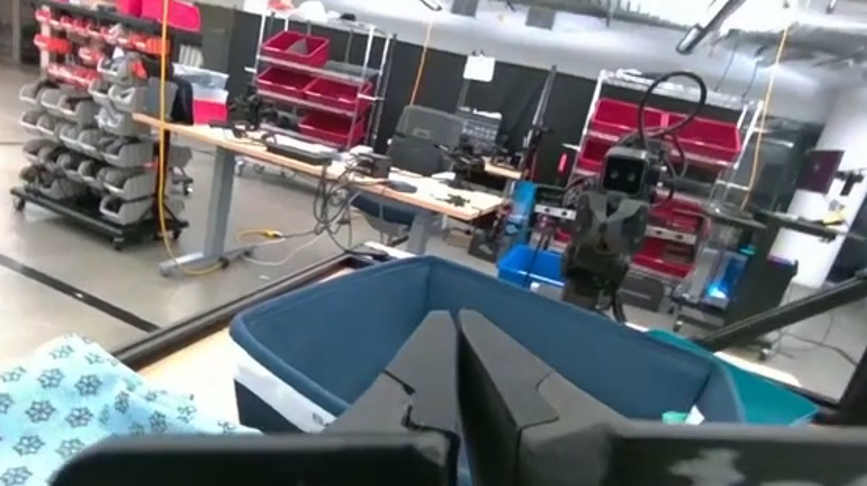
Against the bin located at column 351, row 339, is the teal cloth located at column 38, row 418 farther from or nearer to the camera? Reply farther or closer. Closer.
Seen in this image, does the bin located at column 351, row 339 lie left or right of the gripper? Left.
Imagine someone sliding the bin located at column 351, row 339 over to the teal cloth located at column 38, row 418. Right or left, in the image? Left.
